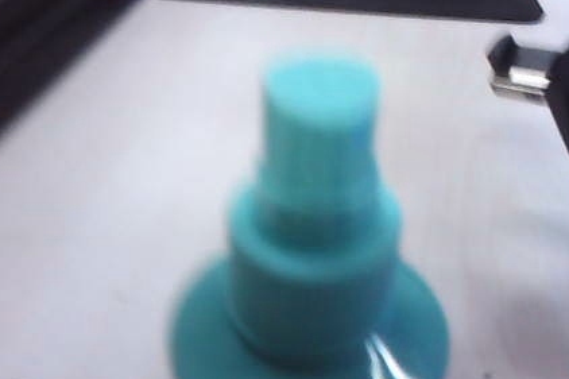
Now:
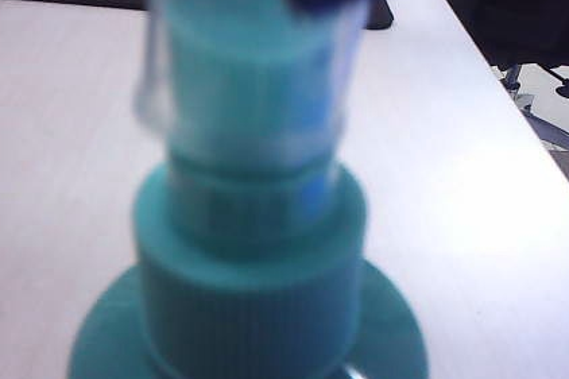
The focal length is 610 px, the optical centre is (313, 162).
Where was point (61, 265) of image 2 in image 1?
hidden
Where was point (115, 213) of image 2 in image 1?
hidden
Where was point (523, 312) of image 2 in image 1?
out of view
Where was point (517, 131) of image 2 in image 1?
out of view
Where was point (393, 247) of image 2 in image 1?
[554, 195]
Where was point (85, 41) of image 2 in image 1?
[285, 35]
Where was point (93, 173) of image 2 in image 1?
hidden
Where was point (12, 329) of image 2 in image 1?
hidden
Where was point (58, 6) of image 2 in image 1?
[259, 8]
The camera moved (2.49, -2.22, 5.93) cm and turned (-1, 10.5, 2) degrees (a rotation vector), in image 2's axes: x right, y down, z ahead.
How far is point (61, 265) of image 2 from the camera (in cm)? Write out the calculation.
Same point in image 1: hidden, so can't triangulate
Estimated depth ≈ 18.3 cm
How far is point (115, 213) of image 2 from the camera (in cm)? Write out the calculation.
Same point in image 1: hidden, so can't triangulate
Estimated depth ≈ 20.4 cm
